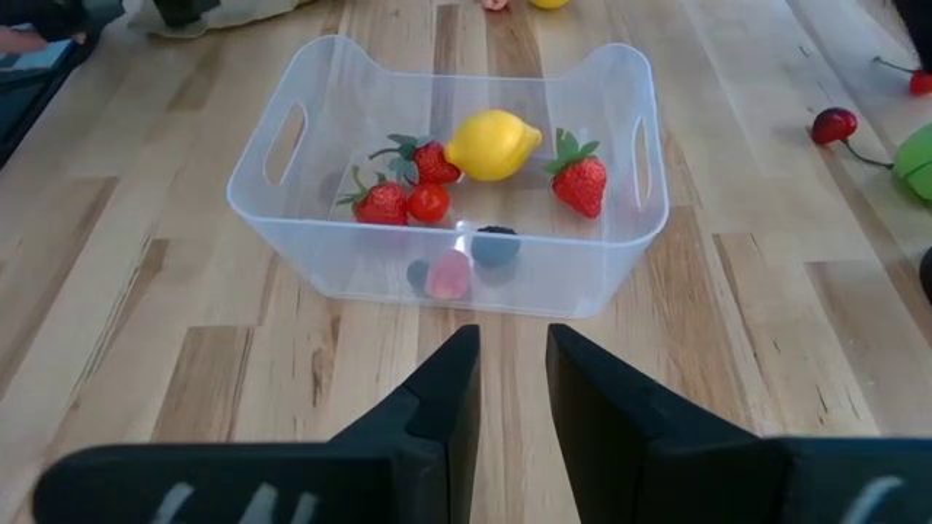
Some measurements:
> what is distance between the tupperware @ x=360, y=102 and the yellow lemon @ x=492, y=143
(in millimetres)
123 mm
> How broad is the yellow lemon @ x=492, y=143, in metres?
0.04 m
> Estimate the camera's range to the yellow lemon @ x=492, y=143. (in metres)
0.28 m
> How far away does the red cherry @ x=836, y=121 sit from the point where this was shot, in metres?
0.31 m
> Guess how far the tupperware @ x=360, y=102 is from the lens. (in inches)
13 in
